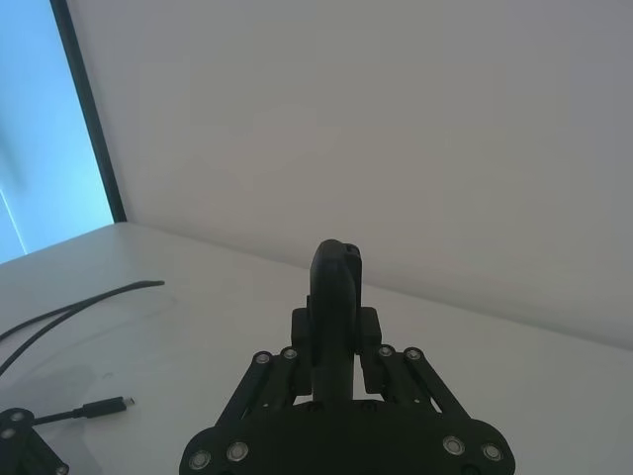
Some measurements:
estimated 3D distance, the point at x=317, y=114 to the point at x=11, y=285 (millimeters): 442
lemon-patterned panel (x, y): not in the image
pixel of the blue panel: x=40, y=129
